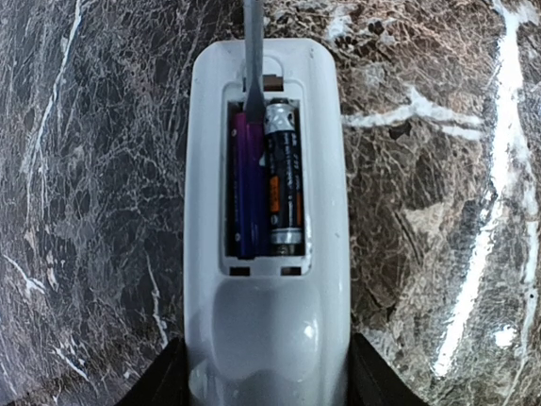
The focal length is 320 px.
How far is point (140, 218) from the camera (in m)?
0.15
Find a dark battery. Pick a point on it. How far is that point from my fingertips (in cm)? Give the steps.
Where the fingertips would meet: pixel (268, 352), depth ~ 9.2 cm
Dark battery: pixel (282, 141), depth ~ 9.0 cm
Ahead = object depth - fingertip depth = 9.0 - 9.2 = -0.2 cm
Right of the fingertips ~ 0.4 cm
Down from the fingertips ~ -6.5 cm
Straight-line distance = sqrt(ahead**2 + right**2 + down**2) = sqrt((-0.2)**2 + 0.4**2 + (-6.5)**2) = 6.5 cm
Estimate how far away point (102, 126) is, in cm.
15.7
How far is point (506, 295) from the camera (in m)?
0.09
